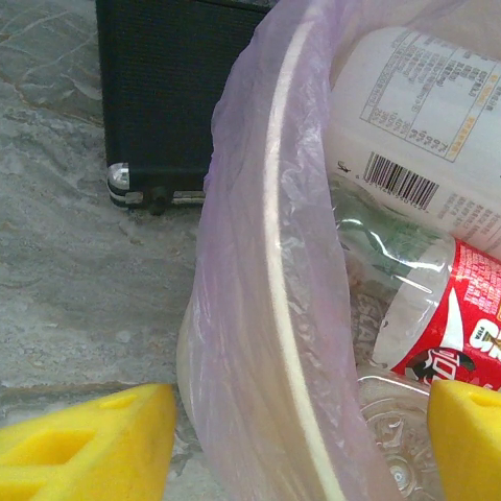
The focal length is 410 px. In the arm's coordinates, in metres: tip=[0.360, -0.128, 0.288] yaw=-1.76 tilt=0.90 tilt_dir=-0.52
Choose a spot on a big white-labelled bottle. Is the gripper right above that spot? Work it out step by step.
Big white-labelled bottle: pixel (499, 156)
Spot straight below the gripper: (171, 415)
Error right in the image ≈ 0.062 m
Error up in the image ≈ 0.074 m
Image right, in the arm's axes = (cos(yaw), sin(yaw)) = (cos(-1.76), sin(-1.76)) = (-0.188, -0.982)
Image up, in the arm's axes = (-sin(yaw), cos(yaw)) = (0.982, -0.188)
Move = error right · image right + error up · image up = 0.062 · (-0.188, -0.982) + 0.074 · (0.982, -0.188) = (0.061, -0.075) m
Target = tip + move = (0.360, -0.128) + (0.061, -0.075) = (0.421, -0.203) m
Length of the move = √(0.061² + (-0.075)²) = 0.097 m
Lined up (within 0.02 m)? 0.097 ≥ 0.02, so no
